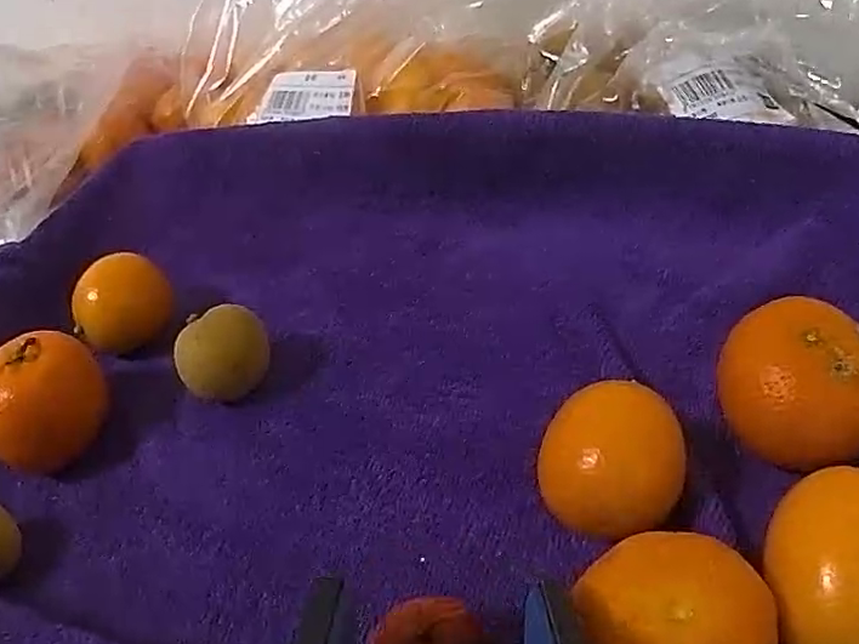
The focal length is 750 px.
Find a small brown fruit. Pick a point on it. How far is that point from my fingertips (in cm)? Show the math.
Where the fingertips would meet: at (444, 618), depth ≈ 12.9 cm
Small brown fruit: at (226, 345), depth ≈ 19.9 cm
Forward = object depth − fingertip depth = 19.9 − 12.9 = 7.0 cm
Right of the fingertips ≈ -5.9 cm
Down from the fingertips ≈ -5.5 cm
Total distance = √(forward² + right² + down²) = √(7.0² + (-5.9)² + (-5.5)²) = 10.7 cm
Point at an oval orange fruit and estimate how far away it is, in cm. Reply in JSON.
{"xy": [838, 547], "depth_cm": 11.9}
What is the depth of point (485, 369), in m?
0.202
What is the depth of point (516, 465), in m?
0.177
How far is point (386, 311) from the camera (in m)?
0.228
